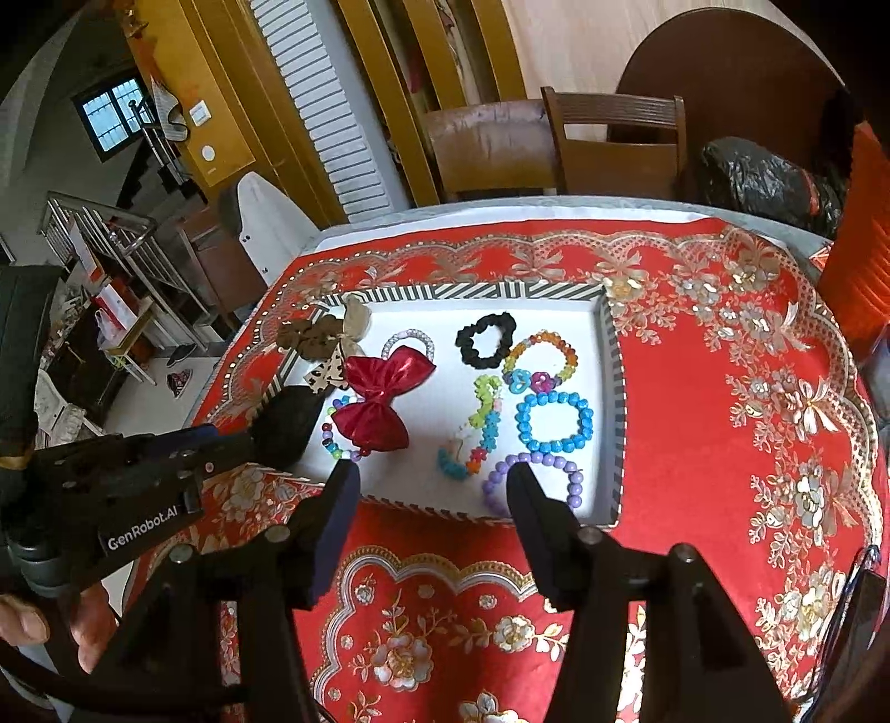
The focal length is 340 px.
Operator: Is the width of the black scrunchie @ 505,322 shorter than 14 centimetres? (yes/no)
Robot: Yes
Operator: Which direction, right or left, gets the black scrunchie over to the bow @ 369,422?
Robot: Left
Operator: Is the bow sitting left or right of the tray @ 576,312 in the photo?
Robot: Left
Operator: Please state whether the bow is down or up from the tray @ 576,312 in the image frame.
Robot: Down
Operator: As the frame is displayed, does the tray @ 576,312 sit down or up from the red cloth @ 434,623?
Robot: Up
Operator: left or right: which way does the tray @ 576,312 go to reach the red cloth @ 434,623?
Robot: Left
